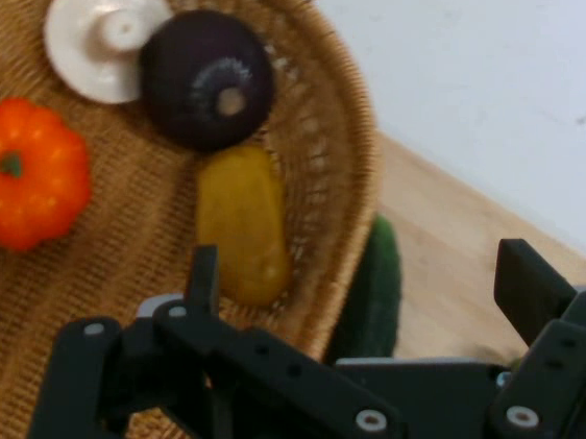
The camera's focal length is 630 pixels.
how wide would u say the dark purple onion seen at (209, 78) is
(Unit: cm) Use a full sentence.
Edge to edge, the dark purple onion seen at (209, 78) spans 7.8 cm.
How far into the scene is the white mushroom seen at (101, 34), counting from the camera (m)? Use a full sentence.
The camera is separated from the white mushroom seen at (101, 34) by 0.351 m.
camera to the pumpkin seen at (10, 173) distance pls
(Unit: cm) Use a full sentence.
In camera coordinates, the pumpkin seen at (10, 173) has a depth of 32.9 cm.
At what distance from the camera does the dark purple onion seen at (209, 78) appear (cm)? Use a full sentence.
The estimated depth of the dark purple onion seen at (209, 78) from the camera is 33.9 cm.
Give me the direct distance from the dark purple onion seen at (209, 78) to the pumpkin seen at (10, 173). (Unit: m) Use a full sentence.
The Euclidean distance from the dark purple onion seen at (209, 78) to the pumpkin seen at (10, 173) measures 0.114 m.
